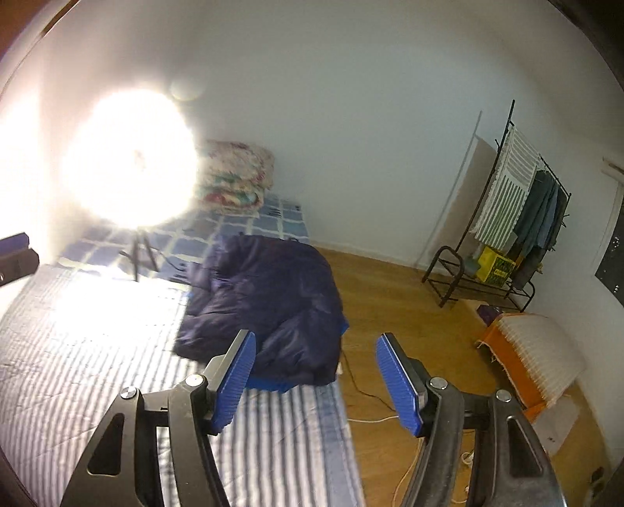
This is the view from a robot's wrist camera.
### How far does the camera sit from pixel (342,140)?
1.359 meters

### Is pixel (365,86) less than 2.6 meters from the camera?
Yes

### Which would the camera see as farther away: pixel (289,423) or pixel (385,387)?
Pixel (385,387)

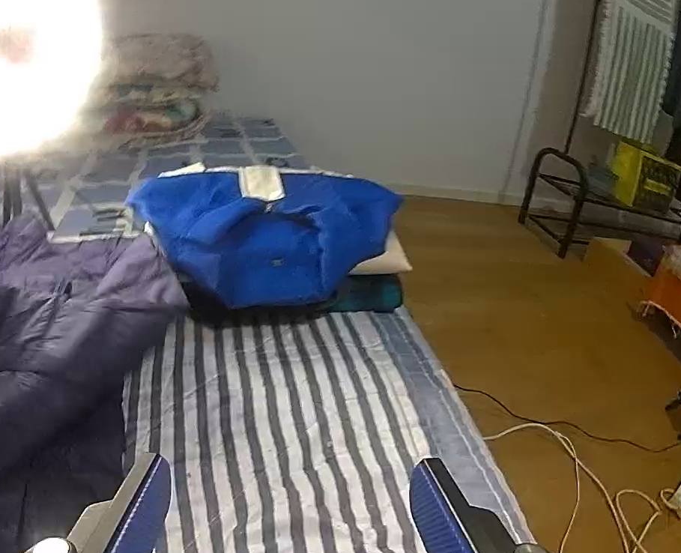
### How far does the camera sit from pixel (355,170)?
1.851 meters

### Is pixel (470,223) less than 0.9 meters from the camera?
No

### Which would the camera see as farther away: pixel (120,212) or pixel (428,167)?
Pixel (428,167)

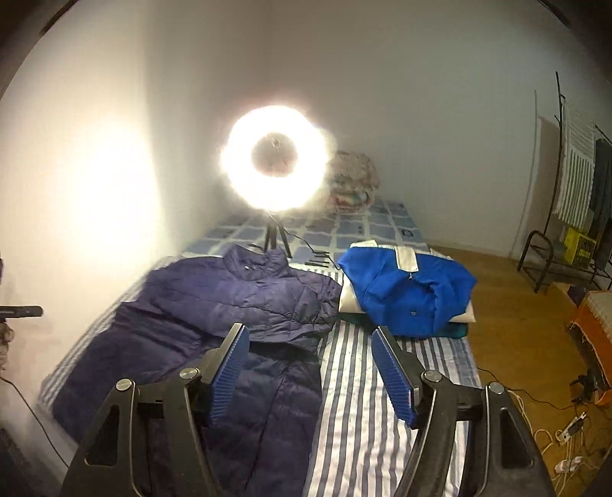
### How far does the camera sit from pixel (297,145)?
0.589 meters

### Is pixel (383,223) less than 0.6 meters from the camera?
No

### Which would the camera see as farther away: pixel (451,302) or pixel (447,143)?
Pixel (447,143)

